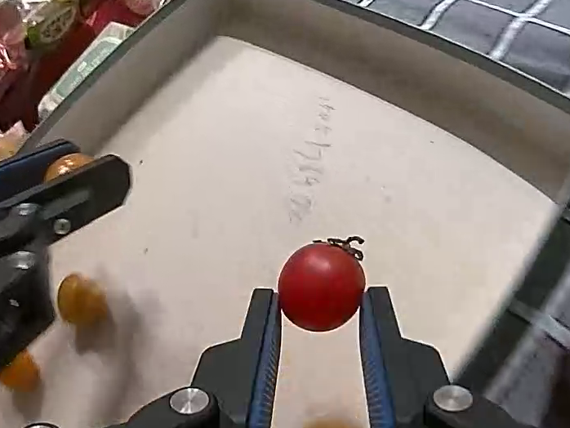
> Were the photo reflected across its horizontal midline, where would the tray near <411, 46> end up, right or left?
right
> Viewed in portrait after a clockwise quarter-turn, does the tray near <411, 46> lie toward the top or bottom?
bottom
